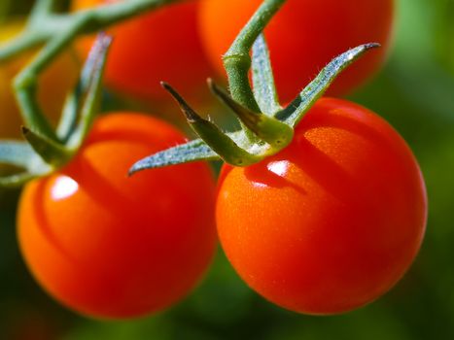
Looking at this photo, what's the depth of the ripe tomato seen at (326,213)? A rough figure will do. Don't use digits. seventeen centimetres
Tell me whether the tomato calyx seen at (252,120) is closer to the camera than the point at (96,195). Write 1 for yes and 0 for no. 1
Does the point at (301,43) appear closer to the camera than the point at (262,259) in this picture? Write 1 for yes and 0 for no. 0
How far apart, point to point, are the tomato calyx seen at (252,120) and the point at (301,43)? A rough figure will do. Don't use digits. five centimetres
